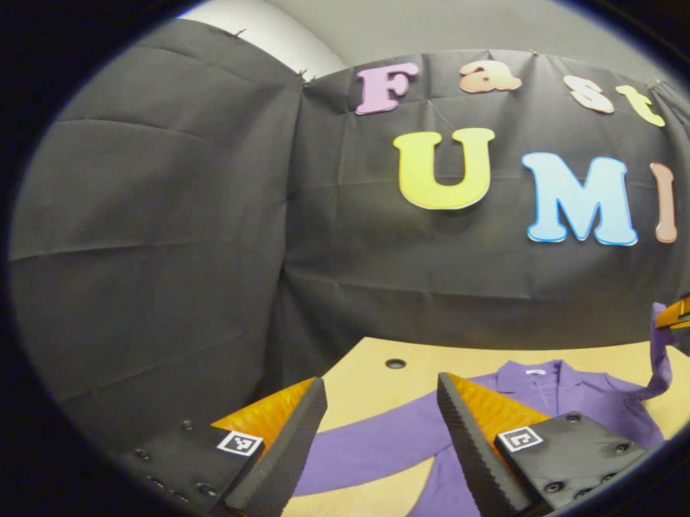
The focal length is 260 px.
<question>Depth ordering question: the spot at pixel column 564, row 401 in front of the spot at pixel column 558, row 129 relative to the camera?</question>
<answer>Yes.</answer>
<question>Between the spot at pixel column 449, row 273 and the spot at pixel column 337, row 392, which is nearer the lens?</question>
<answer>The spot at pixel column 337, row 392 sits closer.</answer>
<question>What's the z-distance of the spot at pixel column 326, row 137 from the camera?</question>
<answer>Around 1112 mm.</answer>
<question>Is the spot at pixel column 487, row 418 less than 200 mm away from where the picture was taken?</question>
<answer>Yes.</answer>
